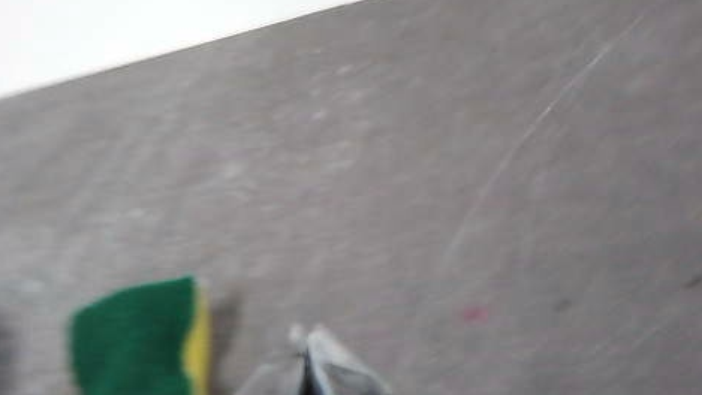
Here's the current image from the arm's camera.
To reach the sponge at (135,374), the hand has to go left.
In the gripper's camera frame, the direction toward the sponge at (135,374) is down.
